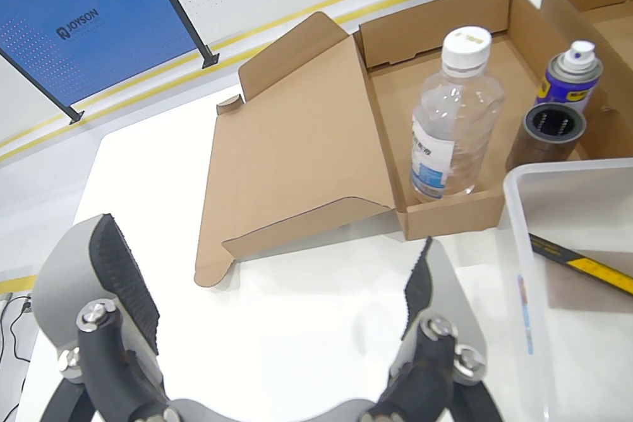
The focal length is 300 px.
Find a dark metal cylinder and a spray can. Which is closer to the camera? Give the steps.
Dark metal cylinder: at (550, 131), depth ≈ 27.8 cm
Spray can: at (572, 72), depth ≈ 25.0 cm
Depths: 25.0 < 27.8
Answer: spray can
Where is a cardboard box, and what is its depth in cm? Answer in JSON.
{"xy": [314, 154], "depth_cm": 38.0}
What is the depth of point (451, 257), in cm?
31.1
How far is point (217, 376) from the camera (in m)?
0.344
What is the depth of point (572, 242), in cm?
27.4
